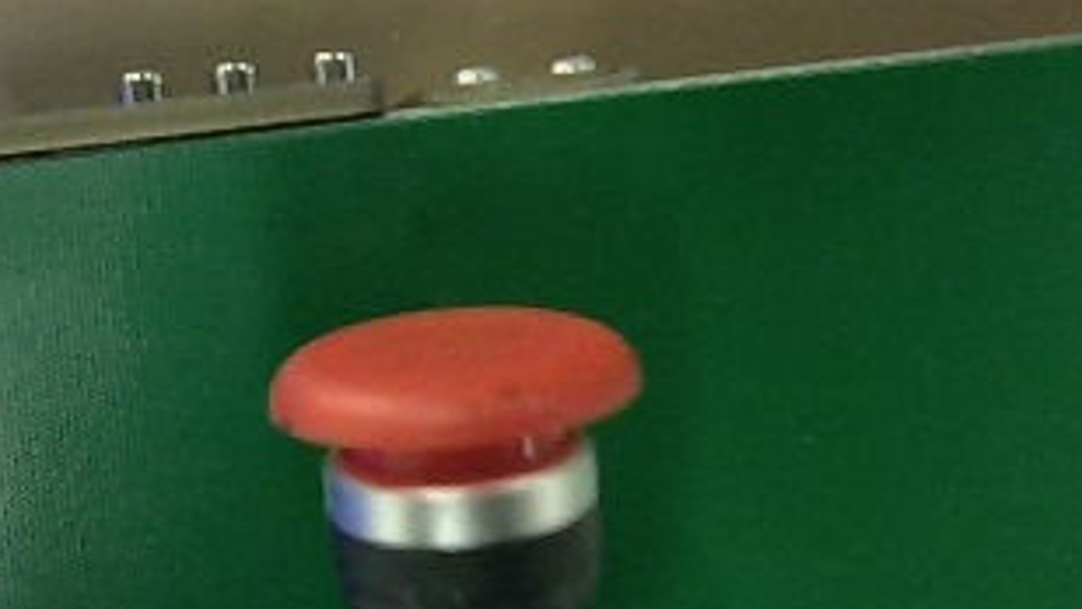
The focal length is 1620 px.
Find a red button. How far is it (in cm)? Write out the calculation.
Position in the image: (446, 379)
Opposite edges: (271, 388), (639, 388)
Size in pixels = 639 - 271 = 368 px
Real size ≈ 4.3 cm
Distance from the camera = focal length * real size / size in pixels = 1620 * 4.3 / 368 = 18.9 cm
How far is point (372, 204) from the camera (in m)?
0.230
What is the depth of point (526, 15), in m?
0.298
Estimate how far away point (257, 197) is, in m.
0.229
